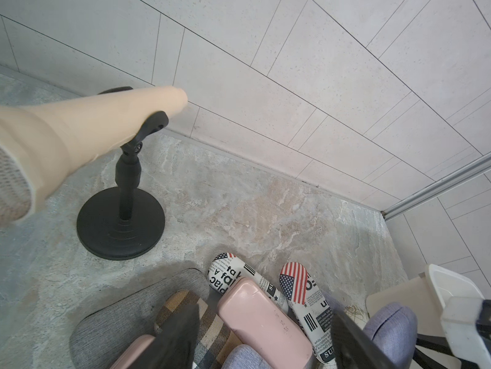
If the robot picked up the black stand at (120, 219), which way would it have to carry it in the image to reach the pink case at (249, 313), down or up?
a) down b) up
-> a
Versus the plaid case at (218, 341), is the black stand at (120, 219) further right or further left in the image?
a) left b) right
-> a
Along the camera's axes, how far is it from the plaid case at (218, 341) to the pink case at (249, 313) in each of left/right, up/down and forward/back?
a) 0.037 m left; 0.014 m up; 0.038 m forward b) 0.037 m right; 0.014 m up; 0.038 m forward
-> b
